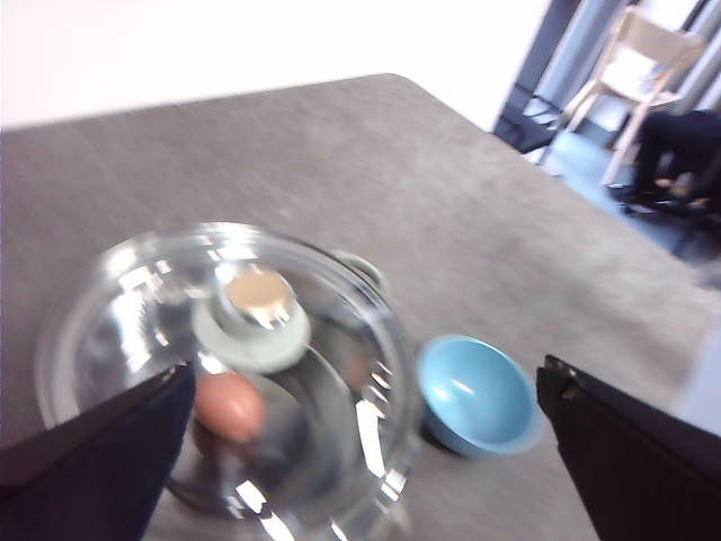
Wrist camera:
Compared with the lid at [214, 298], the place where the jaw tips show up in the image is lower.
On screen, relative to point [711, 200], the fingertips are lower.
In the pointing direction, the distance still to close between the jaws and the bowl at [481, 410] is 31.6 cm.
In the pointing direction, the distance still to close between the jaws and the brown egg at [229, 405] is 20.1 cm.
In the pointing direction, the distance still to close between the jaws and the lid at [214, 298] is 17.1 cm.
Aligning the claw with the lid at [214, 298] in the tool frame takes 9.4 cm left and 5.2 cm down.
